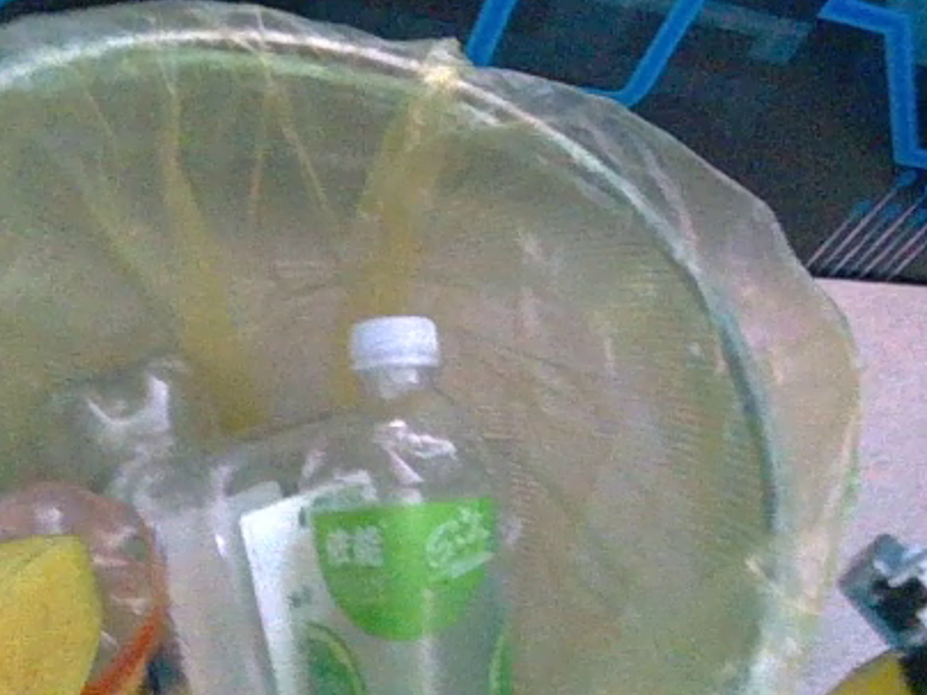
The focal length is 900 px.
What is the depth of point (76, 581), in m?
0.091
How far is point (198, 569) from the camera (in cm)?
29.4
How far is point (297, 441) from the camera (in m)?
0.330
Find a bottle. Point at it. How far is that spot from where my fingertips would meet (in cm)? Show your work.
Where the fingertips would meet: pixel (532, 585), depth ≈ 9.3 cm
Bottle: pixel (407, 647), depth ≈ 27.4 cm
Forward = object depth - fingertip depth = 27.4 - 9.3 = 18.1 cm
Right of the fingertips ≈ -3.6 cm
Down from the fingertips ≈ 8.6 cm
Distance = √(forward² + right² + down²) = √(18.1² + (-3.6)² + 8.6²) = 20.4 cm
